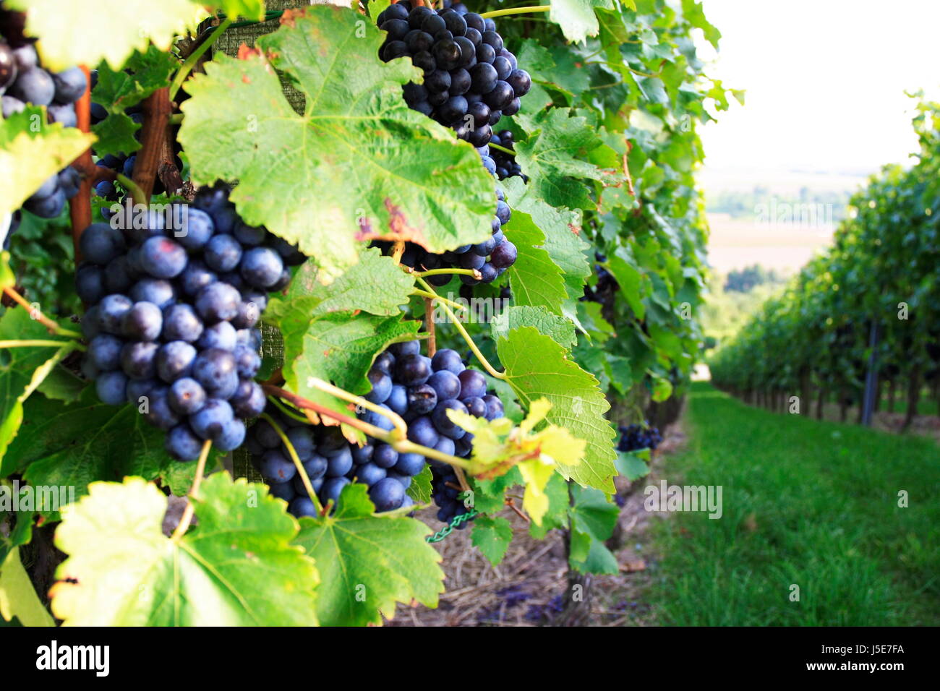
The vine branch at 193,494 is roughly 0.003 metres across.
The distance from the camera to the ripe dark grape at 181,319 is 0.403 metres.
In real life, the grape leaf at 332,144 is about 0.163 metres long.
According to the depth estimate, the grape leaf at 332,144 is 0.459 metres from the camera.
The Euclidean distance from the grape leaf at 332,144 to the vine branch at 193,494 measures 0.183 metres.
